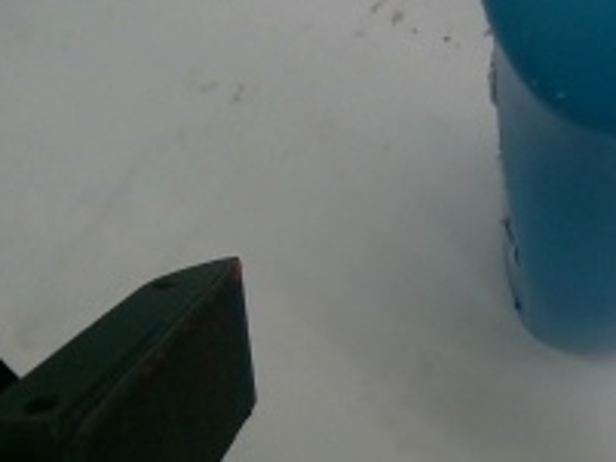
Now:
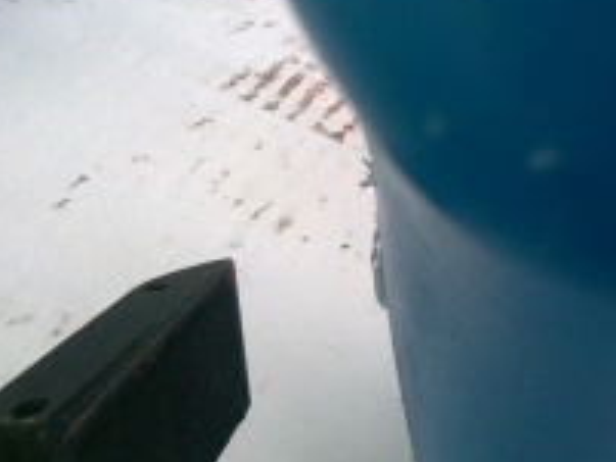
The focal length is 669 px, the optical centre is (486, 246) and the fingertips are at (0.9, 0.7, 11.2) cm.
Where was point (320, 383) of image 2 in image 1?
[429, 144]
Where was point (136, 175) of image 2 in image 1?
out of view
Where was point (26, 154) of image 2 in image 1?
out of view
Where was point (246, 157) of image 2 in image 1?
out of view
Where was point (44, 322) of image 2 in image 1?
[226, 90]
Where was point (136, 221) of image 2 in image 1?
[281, 10]
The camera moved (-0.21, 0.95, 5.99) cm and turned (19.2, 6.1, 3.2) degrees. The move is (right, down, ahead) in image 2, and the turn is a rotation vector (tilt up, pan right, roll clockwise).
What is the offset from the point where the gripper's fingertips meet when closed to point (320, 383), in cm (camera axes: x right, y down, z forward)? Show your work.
In image 1: (429, 144)
Lens distortion: small
Corrected for the turn = (429, 144) rotated by (-19.2, -6.1, -3.2) degrees = (356, 376)
Disparity in x = 356 - 320 = 36 px
Pixels from centre = 356 - 486 = -130 px
Depth = (focal length · move right - pixels from centre · move ahead) / disparity = (669 · (-0.21) - (-130) · 5.99) / 36 = (-140.49 - (-778.7)) / 36 = 638.21 / 36 = 17.7 cm
Right of the camera = (x - centre x) · depth / focal length = (320 - 486) · 17.7 / 669 = -4.4 cm
Down from the camera = (y - centre y) · depth / focal length = (383 - 246) · 17.7 / 669 = 3.6 cm
Offset = (right, down, depth) - fingertips = (-4.4, 3.6, 17.7) - (0.9, 0.7, 11.2) = (-5.3, 2.9, 6.5) cm
Between the fingers? no
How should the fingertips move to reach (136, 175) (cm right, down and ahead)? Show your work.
In image 1: out of view, so can't triangulate
Estimated depth ≈ 22.6 cm
Right of the camera = (x - centre x) · depth / focal length = (136 - 486) · 22.6 / 669 = -11.8 cm
Down from the camera = (y - centre y) · depth / focal length = (175 - 246) · 22.6 / 669 = -2.4 cm
Offset = (right, down, depth) - fingertips = (-11.8, -2.4, 22.6) - (0.9, 0.7, 11.2) = (-12.7, -3.1, 11.4) cm
Between the fingers? no
